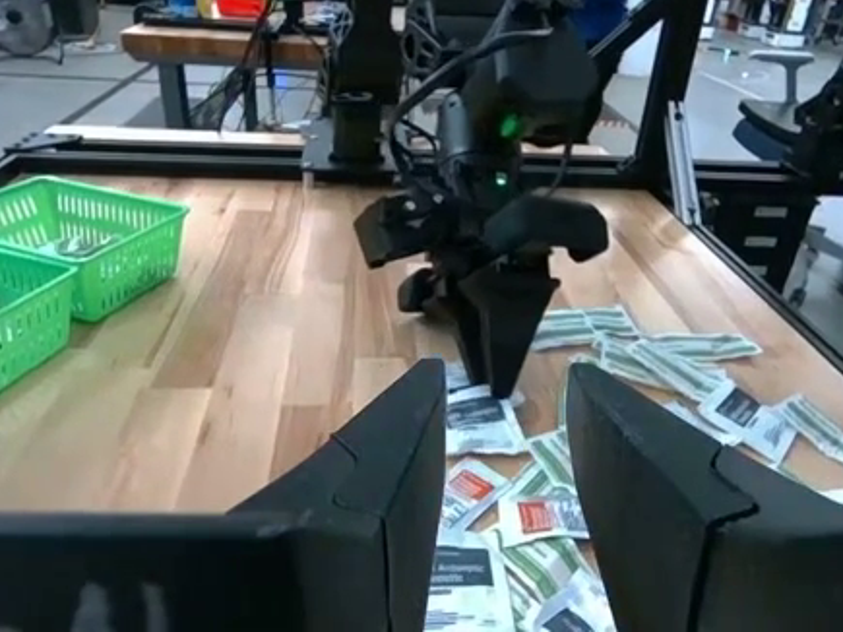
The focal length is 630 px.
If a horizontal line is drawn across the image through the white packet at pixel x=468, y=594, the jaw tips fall above it.
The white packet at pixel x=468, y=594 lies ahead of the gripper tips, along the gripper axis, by 12.5 centimeters.
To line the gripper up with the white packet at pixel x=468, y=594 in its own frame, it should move 0.7 centimeters left and 17.3 centimeters down.
